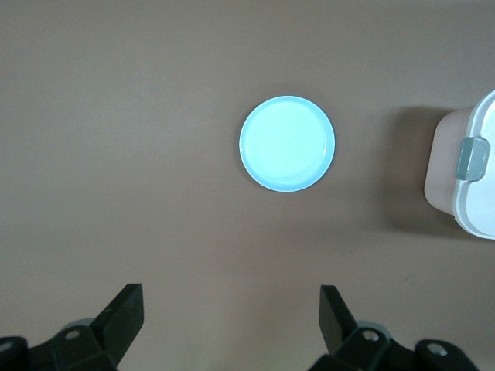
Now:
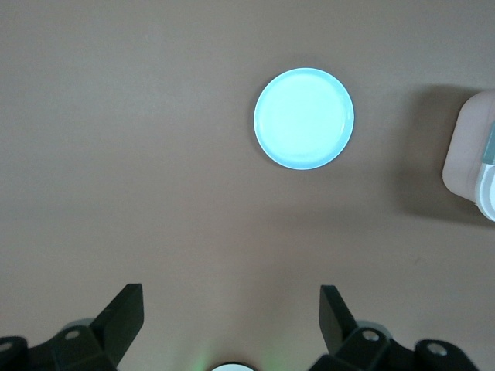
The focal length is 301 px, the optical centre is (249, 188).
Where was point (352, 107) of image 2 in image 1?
[332, 130]
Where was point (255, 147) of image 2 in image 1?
[242, 172]
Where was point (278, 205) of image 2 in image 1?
[267, 227]
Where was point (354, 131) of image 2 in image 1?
[336, 153]
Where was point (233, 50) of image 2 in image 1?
[217, 82]
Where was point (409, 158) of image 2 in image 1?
[391, 177]
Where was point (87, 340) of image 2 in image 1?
on the gripper
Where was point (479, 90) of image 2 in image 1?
[451, 110]
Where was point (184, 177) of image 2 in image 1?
[175, 203]
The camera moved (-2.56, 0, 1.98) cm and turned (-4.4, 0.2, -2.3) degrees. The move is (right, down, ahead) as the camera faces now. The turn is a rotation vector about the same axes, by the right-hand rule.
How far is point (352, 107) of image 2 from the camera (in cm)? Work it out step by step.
Same point in image 1: (332, 130)
Lens distortion: small
Without the rotation = (332, 130) rotated by (4.4, -0.2, 2.3) degrees = (335, 109)
Parallax in x = 335 - 352 = -17 px
Pixels from centre = 335 - 249 = 86 px
Depth = (focal length × move right - pixels from centre × move ahead) / parallax = (301 × (-2.56) - 86 × 1.98) / (-17) = (-770.56 - 170.28) / (-17) = -940.84 / (-17) = 55.3 cm
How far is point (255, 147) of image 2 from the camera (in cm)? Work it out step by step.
Same point in image 1: (242, 172)
Lens distortion: small
Without the rotation = (242, 172) rotated by (4.4, -0.2, 2.3) degrees = (242, 148)
Parallax in x = 242 - 255 = -13 px
Pixels from centre = 242 - 249 = -7 px
Depth = (focal length × move right - pixels from centre × move ahead) / parallax = (301 × (-2.56) - (-7) × 1.98) / (-13) = (-770.56 - (-13.86)) / (-13) = -756.7 / (-13) = 58.2 cm
